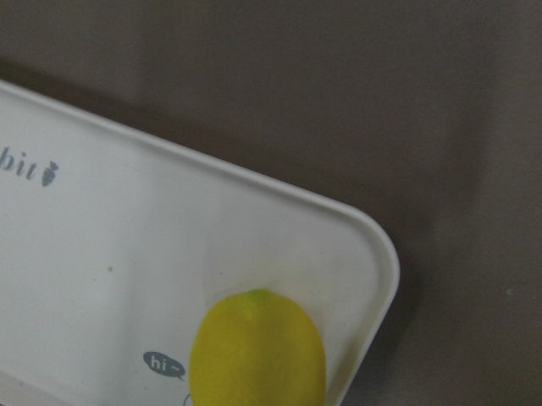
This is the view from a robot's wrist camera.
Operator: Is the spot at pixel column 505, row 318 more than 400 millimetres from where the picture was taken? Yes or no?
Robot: no
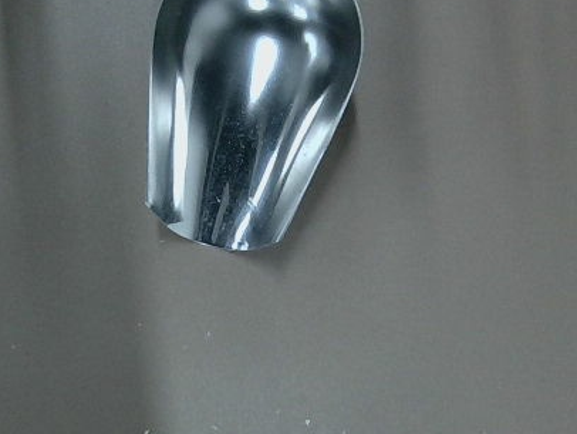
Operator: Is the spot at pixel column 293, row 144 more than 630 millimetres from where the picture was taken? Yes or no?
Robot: no
